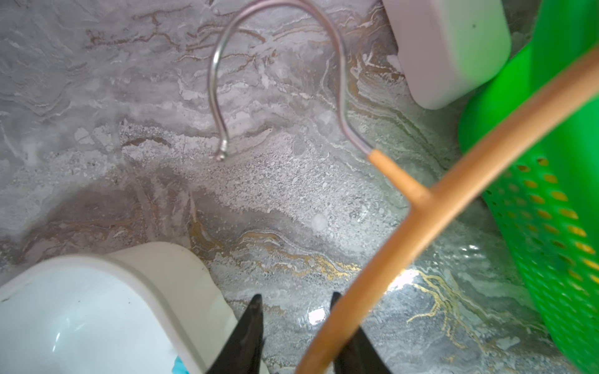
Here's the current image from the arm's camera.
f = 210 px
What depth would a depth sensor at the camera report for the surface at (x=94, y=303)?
16.2cm
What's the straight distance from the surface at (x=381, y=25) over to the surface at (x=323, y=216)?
13.7cm
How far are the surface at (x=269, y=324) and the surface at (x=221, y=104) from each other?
16.2cm
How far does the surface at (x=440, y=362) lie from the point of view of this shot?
15.6cm
